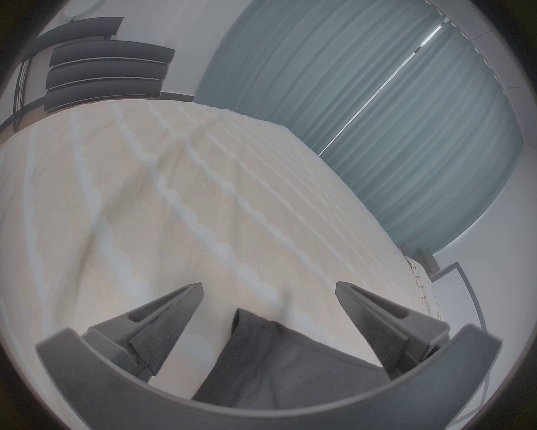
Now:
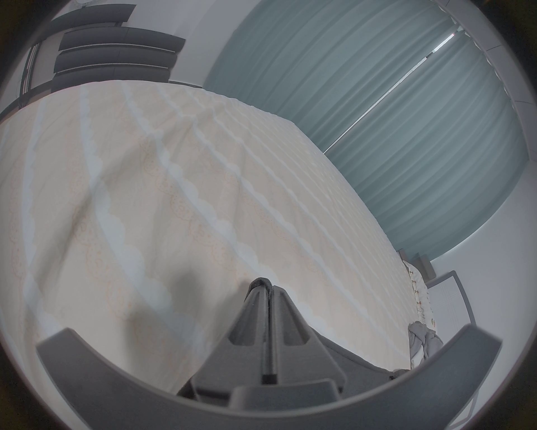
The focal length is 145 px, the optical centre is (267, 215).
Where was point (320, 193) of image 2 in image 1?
[317, 199]
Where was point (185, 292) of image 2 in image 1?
[193, 315]
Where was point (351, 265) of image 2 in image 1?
[352, 270]
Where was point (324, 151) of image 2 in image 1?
[319, 154]
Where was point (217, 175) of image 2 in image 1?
[213, 196]
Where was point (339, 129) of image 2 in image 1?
[333, 130]
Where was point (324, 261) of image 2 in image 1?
[323, 271]
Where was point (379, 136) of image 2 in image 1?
[373, 134]
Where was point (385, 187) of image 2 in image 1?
[382, 184]
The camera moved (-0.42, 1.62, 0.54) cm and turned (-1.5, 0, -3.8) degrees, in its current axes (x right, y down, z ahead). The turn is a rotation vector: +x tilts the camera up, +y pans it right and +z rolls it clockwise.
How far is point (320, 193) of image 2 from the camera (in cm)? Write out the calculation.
Match in image 1: (317, 199)
Lens distortion: small
With the camera's turn undone = (317, 199) rotated by (1.5, 0, 3.8) degrees = (318, 199)
Parallax in y = 199 - 193 = 6 px, too small to triangulate
Estimated depth ≈ 36.4 cm
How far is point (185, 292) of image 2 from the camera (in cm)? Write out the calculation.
Match in image 1: (193, 315)
Lens distortion: too large to triangulate
Estimated depth ≈ 8.2 cm
